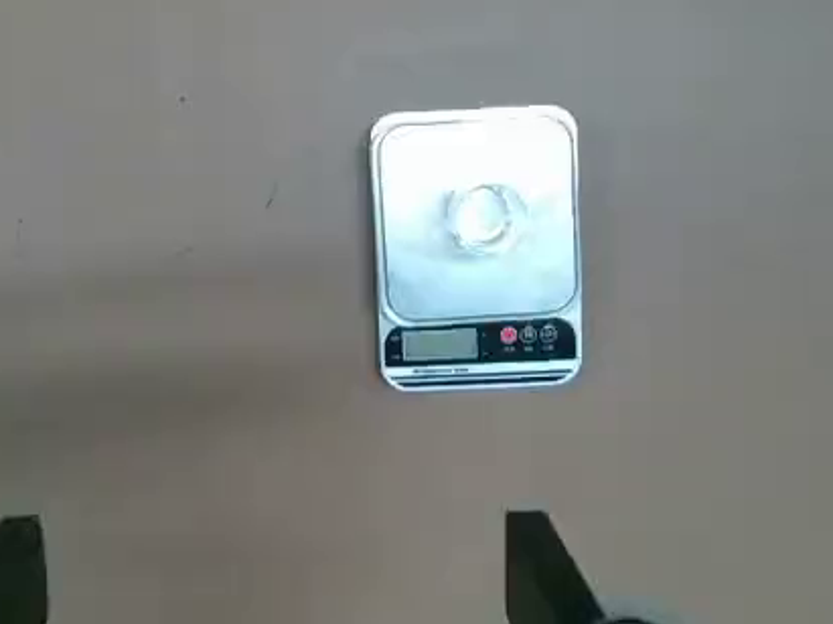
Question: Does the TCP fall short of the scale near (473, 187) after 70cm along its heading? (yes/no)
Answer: No.

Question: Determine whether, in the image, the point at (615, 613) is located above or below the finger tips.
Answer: Below.

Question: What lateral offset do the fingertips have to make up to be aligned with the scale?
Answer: Right: 11.1cm.

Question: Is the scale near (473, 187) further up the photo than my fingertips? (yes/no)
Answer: Yes.

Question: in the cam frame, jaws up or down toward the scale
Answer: Up.

